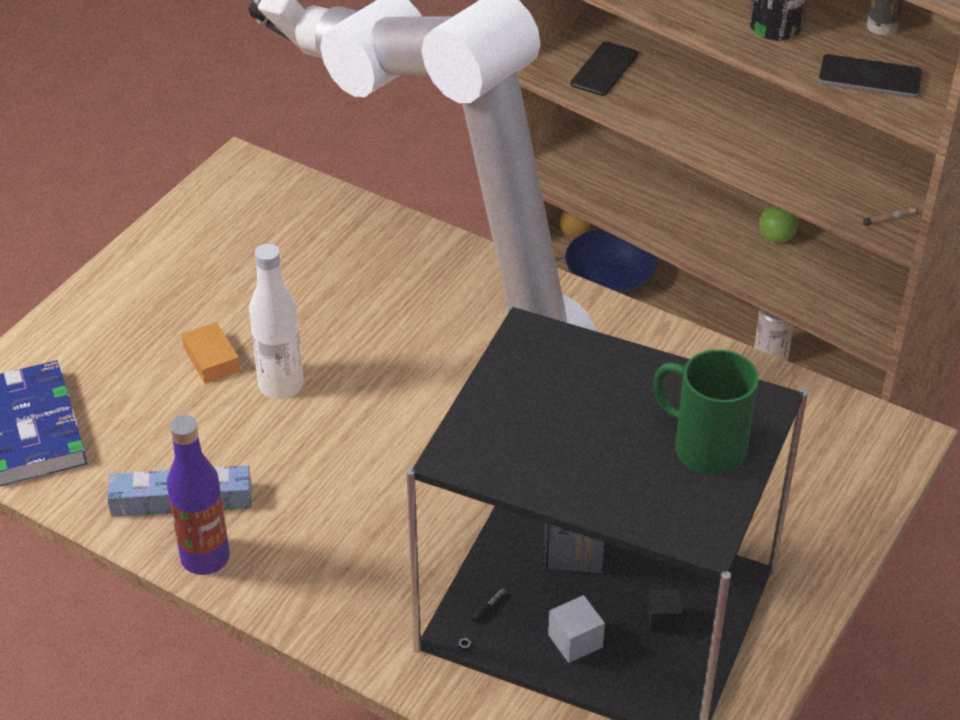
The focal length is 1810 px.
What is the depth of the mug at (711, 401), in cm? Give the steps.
Physical span ≈ 12.8 cm
Opposite edges: (697, 354), (733, 470)
Span in pixels = √((733 - 697)² + (470 - 354)²) = 121 px
Depth = focal length · physical span / span in pixels = 1810 · 12.8 / 121 = 191.5 cm
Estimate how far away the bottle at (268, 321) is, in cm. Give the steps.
Physical span ≈ 5.8 cm
Opposite edges: (251, 323), (297, 319)
Span in pixels = √((297 - 251)² + (323 - 319)²) = 46 px
Depth = focal length · physical span / span in pixels = 1810 · 5.8 / 46 = 228.2 cm
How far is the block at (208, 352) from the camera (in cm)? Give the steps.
Physical span ≈ 5.6 cm
Opposite edges: (193, 362), (228, 341)
Span in pixels = √((228 - 193)² + (362 - 341)²) = 41 px
Depth = focal length · physical span / span in pixels = 1810 · 5.6 / 41 = 247.2 cm
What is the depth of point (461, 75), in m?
2.047
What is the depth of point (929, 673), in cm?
320.8
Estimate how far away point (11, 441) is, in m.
2.290
